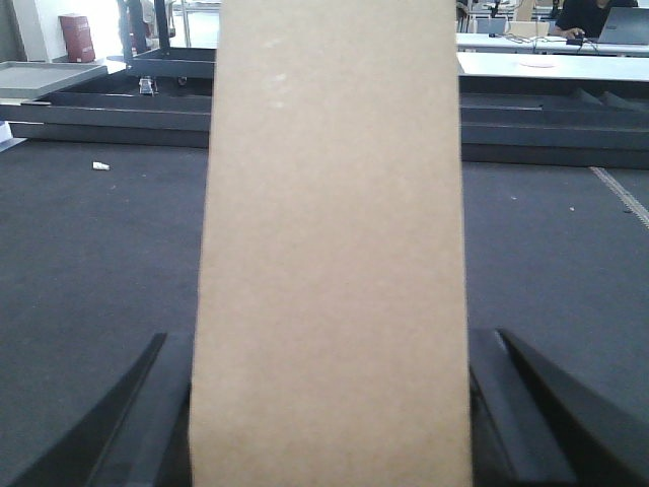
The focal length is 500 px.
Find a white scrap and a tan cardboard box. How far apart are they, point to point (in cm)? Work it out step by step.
White scrap: at (99, 165), depth ≈ 103.5 cm
Tan cardboard box: at (335, 255), depth ≈ 8.9 cm
Difference in the image plane ≈ 48.0 cm
Depth difference = 103.5 - 8.9 = 94.6 cm
Straight-line distance = √(difference in the image plane² + depth difference²) = √(48.0² + 94.6²) = 106.1 cm
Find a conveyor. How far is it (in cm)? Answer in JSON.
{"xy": [92, 255], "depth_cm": 73.6}
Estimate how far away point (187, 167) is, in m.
1.041
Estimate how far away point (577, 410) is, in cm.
8.8
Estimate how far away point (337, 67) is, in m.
0.091
